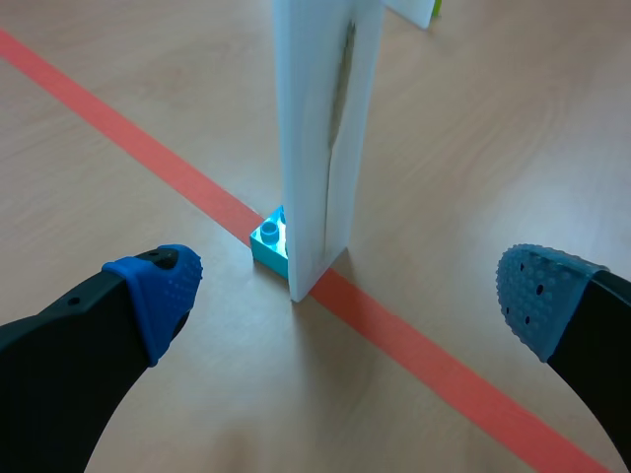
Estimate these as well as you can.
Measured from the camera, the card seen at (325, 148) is 14 centimetres away.
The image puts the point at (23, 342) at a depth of 6 centimetres.
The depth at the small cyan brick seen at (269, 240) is 19 centimetres.
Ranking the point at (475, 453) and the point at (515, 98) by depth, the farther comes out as the point at (515, 98).
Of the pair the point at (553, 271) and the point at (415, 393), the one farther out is the point at (415, 393).
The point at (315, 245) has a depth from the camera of 18 centimetres.
